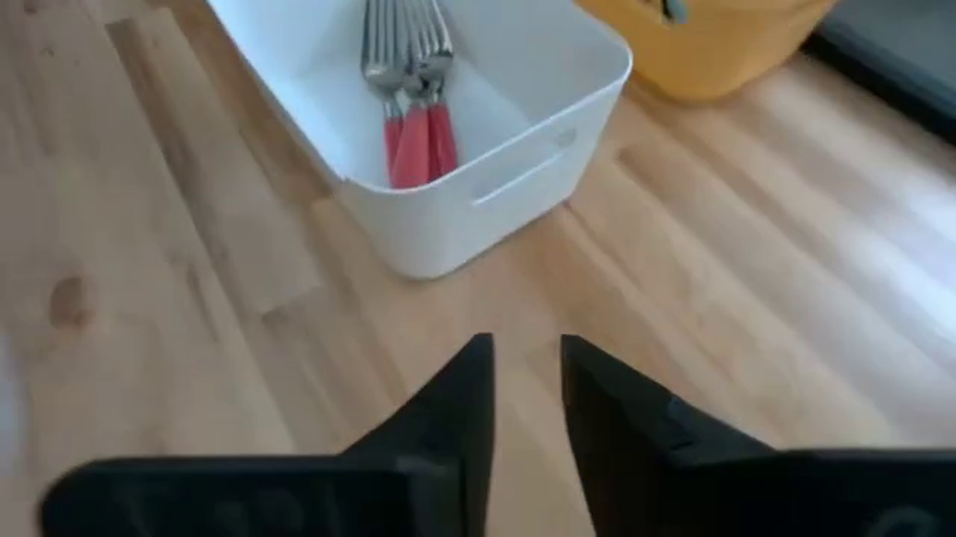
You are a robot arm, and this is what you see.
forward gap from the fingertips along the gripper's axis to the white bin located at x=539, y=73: 19.8cm
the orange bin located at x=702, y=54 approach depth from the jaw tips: 20.5cm
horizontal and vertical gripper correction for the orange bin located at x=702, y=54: right by 11.2cm and up by 7.5cm
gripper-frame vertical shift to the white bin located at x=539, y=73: up by 6.4cm
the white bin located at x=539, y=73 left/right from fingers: right by 1.9cm
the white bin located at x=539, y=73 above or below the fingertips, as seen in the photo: above
